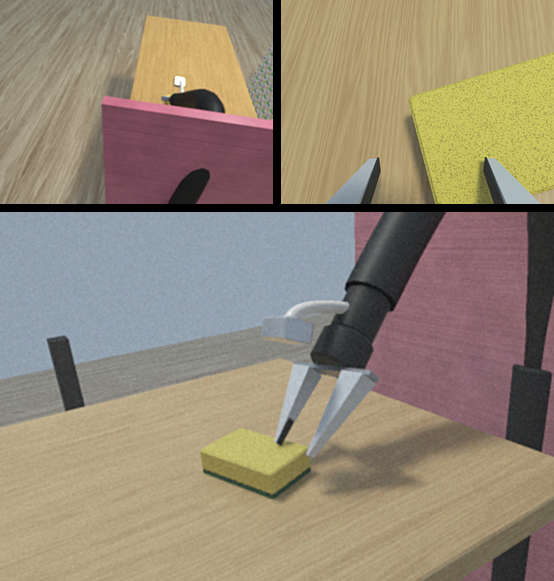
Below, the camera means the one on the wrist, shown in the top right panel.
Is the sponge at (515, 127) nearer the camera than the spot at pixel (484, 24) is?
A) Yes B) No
A)

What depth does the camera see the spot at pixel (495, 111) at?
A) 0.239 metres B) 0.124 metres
B)

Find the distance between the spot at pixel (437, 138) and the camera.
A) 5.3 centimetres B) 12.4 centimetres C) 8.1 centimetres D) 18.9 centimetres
B)

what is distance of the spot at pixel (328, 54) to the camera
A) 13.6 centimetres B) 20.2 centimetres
B)

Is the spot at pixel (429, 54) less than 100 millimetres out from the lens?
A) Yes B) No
B)

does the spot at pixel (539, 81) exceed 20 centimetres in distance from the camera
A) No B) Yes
A)

